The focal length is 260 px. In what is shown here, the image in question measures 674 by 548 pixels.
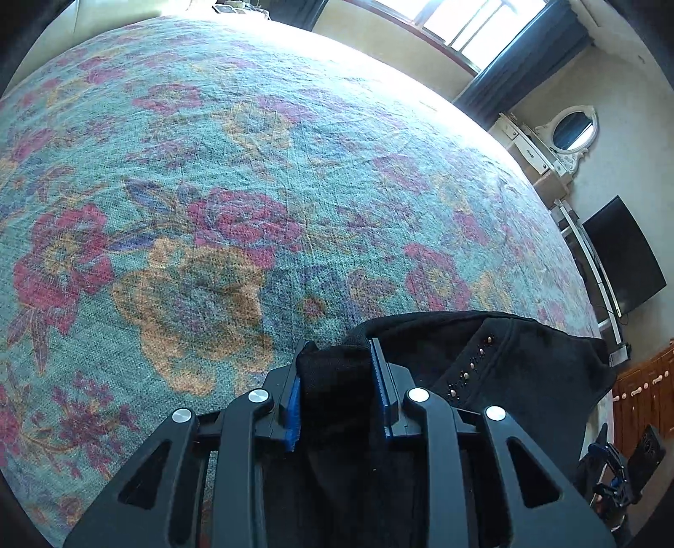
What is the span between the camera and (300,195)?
0.604 feet

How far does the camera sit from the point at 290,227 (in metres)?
0.165

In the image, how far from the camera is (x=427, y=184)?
0.299 m

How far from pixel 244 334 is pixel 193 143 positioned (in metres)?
0.163

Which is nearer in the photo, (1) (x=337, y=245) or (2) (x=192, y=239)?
(2) (x=192, y=239)

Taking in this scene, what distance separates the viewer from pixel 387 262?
190 mm

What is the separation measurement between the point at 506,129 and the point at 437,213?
9.273 ft

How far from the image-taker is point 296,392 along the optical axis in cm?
8.4

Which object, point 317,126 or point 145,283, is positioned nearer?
point 145,283

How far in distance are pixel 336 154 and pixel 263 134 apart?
75mm

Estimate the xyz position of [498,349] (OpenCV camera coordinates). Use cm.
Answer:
(12.9, 5.4, 17.4)

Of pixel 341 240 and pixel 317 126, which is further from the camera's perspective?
pixel 317 126

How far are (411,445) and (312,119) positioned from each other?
1.034 feet

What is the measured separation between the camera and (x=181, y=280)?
116 millimetres

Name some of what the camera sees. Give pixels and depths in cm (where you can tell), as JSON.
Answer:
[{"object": "wooden cabinet", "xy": [649, 387]}, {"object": "white dresser", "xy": [535, 152], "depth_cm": 161.7}]

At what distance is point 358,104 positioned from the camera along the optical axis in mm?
357

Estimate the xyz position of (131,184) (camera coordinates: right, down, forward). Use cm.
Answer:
(-14.0, -6.7, 12.3)

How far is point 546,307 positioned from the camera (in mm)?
356
